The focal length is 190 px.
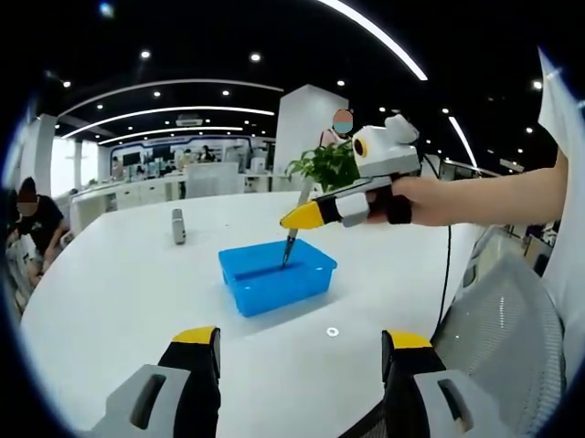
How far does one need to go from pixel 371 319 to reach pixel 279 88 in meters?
4.235

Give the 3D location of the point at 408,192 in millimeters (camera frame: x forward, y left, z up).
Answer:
(193, -121, 52)

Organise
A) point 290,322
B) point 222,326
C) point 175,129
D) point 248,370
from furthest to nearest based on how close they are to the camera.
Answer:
point 175,129 → point 290,322 → point 222,326 → point 248,370

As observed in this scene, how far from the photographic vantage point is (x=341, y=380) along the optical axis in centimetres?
16.6

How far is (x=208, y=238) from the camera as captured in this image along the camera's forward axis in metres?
0.483

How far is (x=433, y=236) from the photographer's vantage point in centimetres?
68.9

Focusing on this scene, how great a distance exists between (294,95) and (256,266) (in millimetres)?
3708

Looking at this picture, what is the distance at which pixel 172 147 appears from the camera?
3.774 m

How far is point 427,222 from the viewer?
210 millimetres

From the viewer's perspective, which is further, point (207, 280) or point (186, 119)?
point (186, 119)

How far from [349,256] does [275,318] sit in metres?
0.262

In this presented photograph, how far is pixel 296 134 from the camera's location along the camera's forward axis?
2998 mm

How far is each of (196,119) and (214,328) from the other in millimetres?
5460

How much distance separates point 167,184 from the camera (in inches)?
82.43

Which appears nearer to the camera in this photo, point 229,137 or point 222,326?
point 222,326

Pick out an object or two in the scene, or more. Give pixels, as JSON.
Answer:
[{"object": "white table", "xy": [138, 284]}]

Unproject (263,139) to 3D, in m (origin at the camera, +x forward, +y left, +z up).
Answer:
(4.520, 1.016, 2.585)

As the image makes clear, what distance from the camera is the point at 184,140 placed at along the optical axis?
12.695 feet
